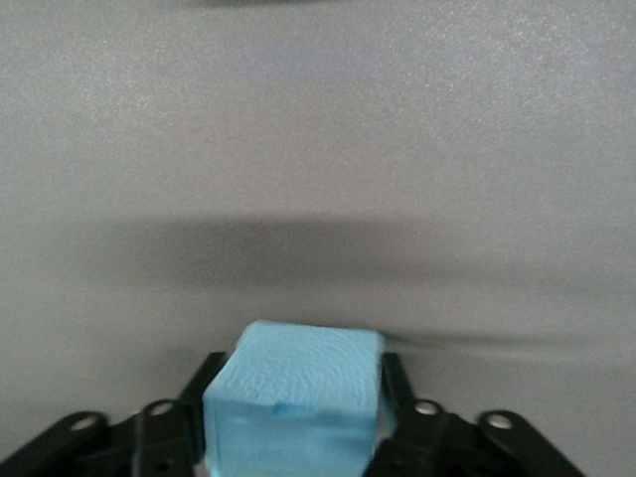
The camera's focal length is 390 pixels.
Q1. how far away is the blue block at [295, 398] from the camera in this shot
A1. 125mm.

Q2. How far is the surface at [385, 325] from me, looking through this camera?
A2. 171mm.

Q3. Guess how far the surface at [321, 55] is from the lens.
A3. 154mm.

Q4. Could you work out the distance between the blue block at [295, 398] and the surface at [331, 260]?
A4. 63mm.

